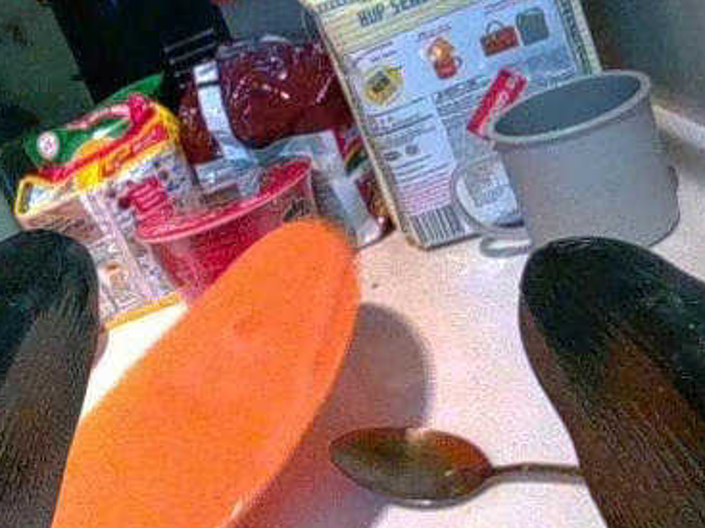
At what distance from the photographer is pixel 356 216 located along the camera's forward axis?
1.879ft

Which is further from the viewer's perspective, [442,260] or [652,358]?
[442,260]

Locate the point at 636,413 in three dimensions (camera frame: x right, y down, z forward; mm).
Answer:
(27, 14, 81)

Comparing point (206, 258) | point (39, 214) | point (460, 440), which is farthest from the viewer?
point (39, 214)

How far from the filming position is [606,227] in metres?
0.42

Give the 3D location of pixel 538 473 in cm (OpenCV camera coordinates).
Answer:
(6.6, 7.5, 29.8)

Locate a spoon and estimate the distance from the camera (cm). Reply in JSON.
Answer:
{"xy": [423, 465], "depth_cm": 31.6}

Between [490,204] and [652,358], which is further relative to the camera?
[490,204]

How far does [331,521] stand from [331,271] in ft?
0.36

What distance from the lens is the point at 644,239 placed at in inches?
16.65

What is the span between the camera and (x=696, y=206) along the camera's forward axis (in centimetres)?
44.4

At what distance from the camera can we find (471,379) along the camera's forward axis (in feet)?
1.22

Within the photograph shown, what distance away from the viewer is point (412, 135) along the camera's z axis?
0.49 m

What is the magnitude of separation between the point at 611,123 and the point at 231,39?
15.23 inches

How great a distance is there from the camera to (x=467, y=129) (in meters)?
0.48

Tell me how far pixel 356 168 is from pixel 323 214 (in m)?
0.04

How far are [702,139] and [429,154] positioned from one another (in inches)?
5.91

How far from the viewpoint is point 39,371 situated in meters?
0.08
